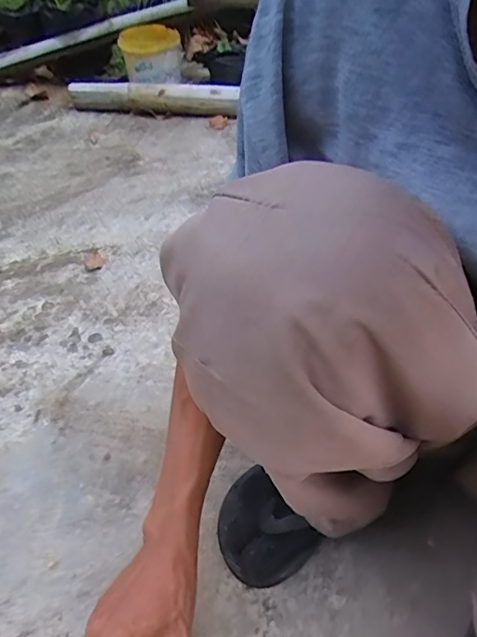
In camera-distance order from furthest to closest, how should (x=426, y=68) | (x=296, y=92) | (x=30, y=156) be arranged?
1. (x=30, y=156)
2. (x=296, y=92)
3. (x=426, y=68)

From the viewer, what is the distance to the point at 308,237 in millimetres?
161

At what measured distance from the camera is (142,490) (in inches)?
21.87

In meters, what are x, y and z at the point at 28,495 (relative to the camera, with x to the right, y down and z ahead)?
(-0.248, 0.209, 0.556)

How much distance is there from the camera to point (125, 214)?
96.3cm

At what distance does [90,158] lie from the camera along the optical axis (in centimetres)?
110.9

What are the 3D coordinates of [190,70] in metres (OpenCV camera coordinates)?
(-0.148, -0.762, 1.448)

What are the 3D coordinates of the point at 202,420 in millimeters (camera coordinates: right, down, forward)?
(-31, 90, 415)

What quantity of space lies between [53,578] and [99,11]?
1.680m

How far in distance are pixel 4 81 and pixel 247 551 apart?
1.500 metres

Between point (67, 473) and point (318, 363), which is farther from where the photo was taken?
point (67, 473)

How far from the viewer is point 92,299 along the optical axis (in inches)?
31.05

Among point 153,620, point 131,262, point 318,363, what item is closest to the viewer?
point 318,363

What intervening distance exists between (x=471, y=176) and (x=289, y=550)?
1.290 feet

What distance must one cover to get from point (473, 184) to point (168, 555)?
358mm

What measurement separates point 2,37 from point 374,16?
5.007 ft

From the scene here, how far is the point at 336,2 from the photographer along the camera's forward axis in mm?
213

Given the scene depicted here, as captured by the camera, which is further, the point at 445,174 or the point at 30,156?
the point at 30,156

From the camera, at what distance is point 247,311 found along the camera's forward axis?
16.1cm

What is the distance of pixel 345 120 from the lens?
23.5cm

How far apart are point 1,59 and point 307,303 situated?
1586 millimetres

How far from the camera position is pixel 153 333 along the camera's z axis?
74.1 centimetres
